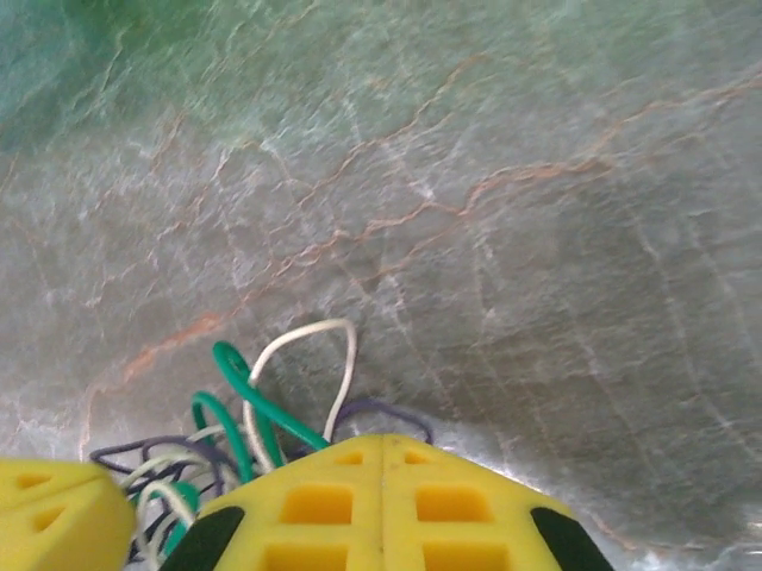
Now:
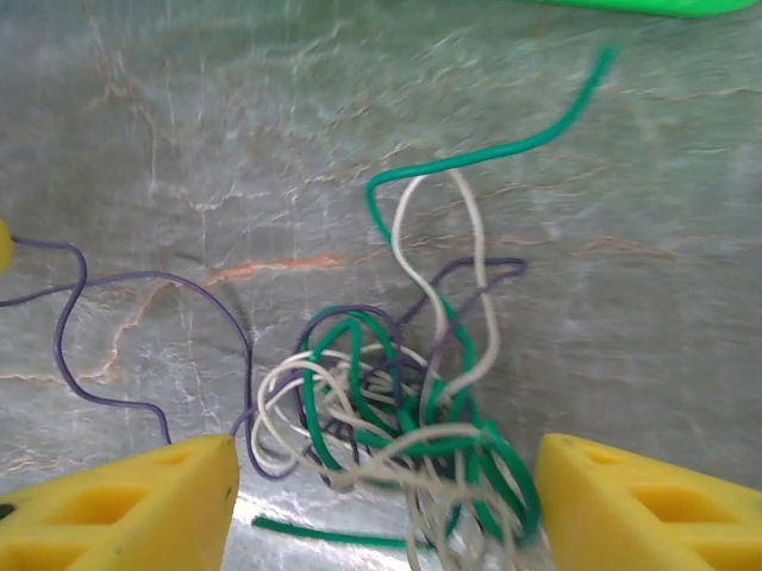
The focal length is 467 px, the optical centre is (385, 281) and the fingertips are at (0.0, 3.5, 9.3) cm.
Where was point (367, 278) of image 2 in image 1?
[249, 331]
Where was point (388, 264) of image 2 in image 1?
[263, 306]
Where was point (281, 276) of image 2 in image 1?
[176, 354]
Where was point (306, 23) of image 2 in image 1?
[91, 52]
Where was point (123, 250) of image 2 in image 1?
[53, 369]
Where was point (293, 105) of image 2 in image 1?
[117, 155]
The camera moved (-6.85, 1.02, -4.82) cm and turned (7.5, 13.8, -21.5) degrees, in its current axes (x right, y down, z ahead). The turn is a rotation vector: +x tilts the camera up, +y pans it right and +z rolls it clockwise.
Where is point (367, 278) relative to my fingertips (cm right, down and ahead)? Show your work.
Match in image 1: (249, 331)
Lens distortion: small
Corrected for the turn = (249, 331) rotated by (-7.5, -13.8, 21.5) degrees = (91, 318)
Shift in x = 91 − 367 = -276 px
Pixels from centre = 91 − 385 = -294 px
Depth = (focal length × move right − pixels from centre × move ahead) ÷ shift = (467 × (-6.85) − (-294) × (-4.82)) ÷ (-276) = (-3198.95 − 1417.08) ÷ (-276) = -4616.03 ÷ (-276) = 16.7 cm
Right of the camera = (x − centre x) × depth ÷ focal length = (367 − 385) × 16.7 ÷ 467 = -0.6 cm
Down from the camera = (y − centre y) × depth ÷ focal length = (278 − 281) × 16.7 ÷ 467 = -0.1 cm
Offset = (right, down, depth) − fingertips = (-0.6, -0.1, 16.7) − (0.0, 3.5, 9.3) = (-0.6, -3.6, 7.4) cm
If I closed now, would that point be between the fingertips? no
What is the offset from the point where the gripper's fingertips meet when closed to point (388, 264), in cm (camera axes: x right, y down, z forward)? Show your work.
Match in image 1: (263, 306)
Lens distortion: small
Corrected for the turn = (263, 306) rotated by (-7.5, -13.8, 21.5) degrees = (120, 298)
Shift in x = 120 − 388 = -268 px
Pixels from centre = 120 − 385 = -265 px
Depth = (focal length × move right − pixels from centre × move ahead) ÷ shift = (467 × (-6.85) − (-265) × (-4.82)) ÷ (-268) = (-3198.95 − 1277.3) ÷ (-268) = -4476.25 ÷ (-268) = 16.7 cm
Right of the camera = (x − centre x) × depth ÷ focal length = (388 − 385) × 16.7 ÷ 467 = 0.1 cm
Down from the camera = (y − centre y) × depth ÷ focal length = (264 − 281) × 16.7 ÷ 467 = -0.6 cm
Offset = (right, down, depth) − fingertips = (0.1, -0.6, 16.7) − (0.0, 3.5, 9.3) = (0.1, -4.1, 7.4) cm
If I closed now, would that point be between the fingertips? no
